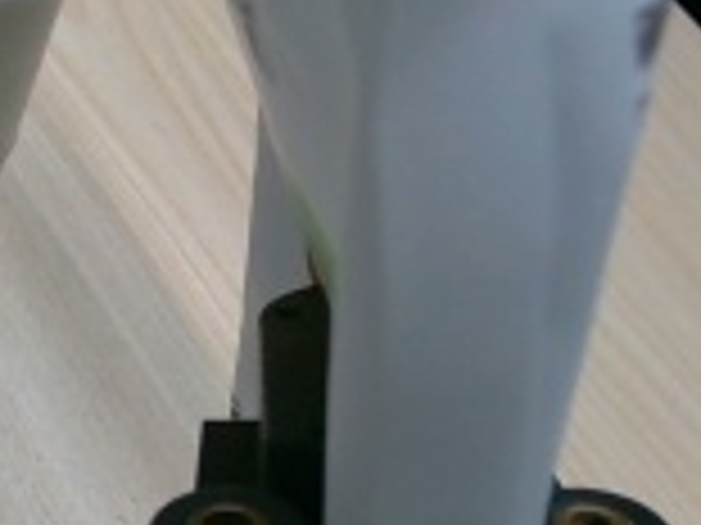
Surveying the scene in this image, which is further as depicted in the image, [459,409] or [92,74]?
[92,74]

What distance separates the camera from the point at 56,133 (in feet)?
0.80

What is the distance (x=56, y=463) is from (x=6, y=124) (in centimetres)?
8.3

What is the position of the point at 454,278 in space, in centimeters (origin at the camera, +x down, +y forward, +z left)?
(0.1, 5.3, -0.5)

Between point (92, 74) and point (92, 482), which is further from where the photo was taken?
point (92, 74)

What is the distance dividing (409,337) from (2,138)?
98 millimetres

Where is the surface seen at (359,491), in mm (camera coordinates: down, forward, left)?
(14, 61, 0)

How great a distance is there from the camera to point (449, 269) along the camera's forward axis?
0.05 m

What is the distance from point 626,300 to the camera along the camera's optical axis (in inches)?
13.02

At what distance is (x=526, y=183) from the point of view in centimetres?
5.0

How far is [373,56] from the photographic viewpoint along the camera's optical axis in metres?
0.05

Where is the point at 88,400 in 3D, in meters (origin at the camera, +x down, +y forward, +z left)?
(0.029, 0.202, 0.055)

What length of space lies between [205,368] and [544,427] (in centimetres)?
17.2

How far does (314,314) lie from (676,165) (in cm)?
34.4

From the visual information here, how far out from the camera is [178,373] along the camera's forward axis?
219 millimetres

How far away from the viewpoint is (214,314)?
235 millimetres

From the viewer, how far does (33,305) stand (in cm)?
21.0

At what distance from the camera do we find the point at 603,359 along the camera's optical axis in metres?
0.30

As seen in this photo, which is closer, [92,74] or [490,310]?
[490,310]

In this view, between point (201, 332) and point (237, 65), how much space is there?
0.337 feet

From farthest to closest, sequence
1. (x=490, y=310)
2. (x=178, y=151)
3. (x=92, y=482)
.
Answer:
(x=178, y=151) → (x=92, y=482) → (x=490, y=310)

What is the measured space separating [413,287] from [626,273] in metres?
0.30

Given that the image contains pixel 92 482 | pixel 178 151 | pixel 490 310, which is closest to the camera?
pixel 490 310
